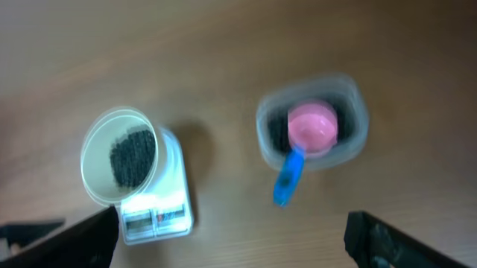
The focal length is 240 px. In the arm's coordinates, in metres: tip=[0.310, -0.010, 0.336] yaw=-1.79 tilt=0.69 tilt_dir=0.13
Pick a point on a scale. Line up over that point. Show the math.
Scale: at (156, 211)
Going straight down, the gripper lands at: (286, 197)
Error right in the image ≈ -0.258 m
Error up in the image ≈ -0.037 m
Image right, in the arm's axes = (cos(yaw), sin(yaw)) = (cos(-1.79), sin(-1.79)) = (-0.217, -0.976)
Image up, in the arm's axes = (-sin(yaw), cos(yaw)) = (0.976, -0.217)
Move = error right × image right + error up × image up = -0.258 × (-0.217, -0.976) + (-0.037) × (0.976, -0.217) = (0.020, 0.260) m
Goal = tip + move = (0.310, -0.010) + (0.020, 0.260) = (0.330, 0.250) m
Distance to move = √(0.020² + 0.260²) = 0.261 m
Lined up to begin with (within 0.02 m)? 0.261 ≥ 0.02, so no
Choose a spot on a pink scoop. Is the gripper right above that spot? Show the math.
Pink scoop: at (311, 117)
Going straight down, the gripper lands at: (286, 197)
Error right in the image ≈ 0.040 m
Error up in the image ≈ 0.123 m
Image right, in the arm's axes = (cos(yaw), sin(yaw)) = (cos(-1.79), sin(-1.79)) = (-0.217, -0.976)
Image up, in the arm's axes = (-sin(yaw), cos(yaw)) = (0.976, -0.217)
Move = error right × image right + error up × image up = 0.040 × (-0.217, -0.976) + 0.123 × (0.976, -0.217) = (0.111, -0.066) m
Goal = tip + move = (0.310, -0.010) + (0.111, -0.066) = (0.421, -0.076) m
Distance to move = √(0.111² + (-0.066)²) = 0.129 m
Lined up (within 0.02 m)? 0.129 ≥ 0.02, so no
